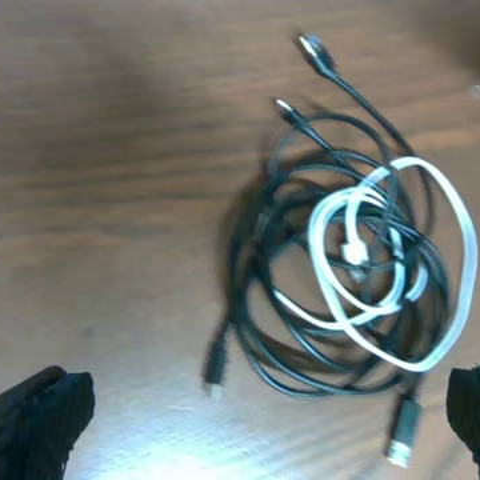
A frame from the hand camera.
The small black plug near (218, 359) lies roughly 16.6 cm from the fingertips.
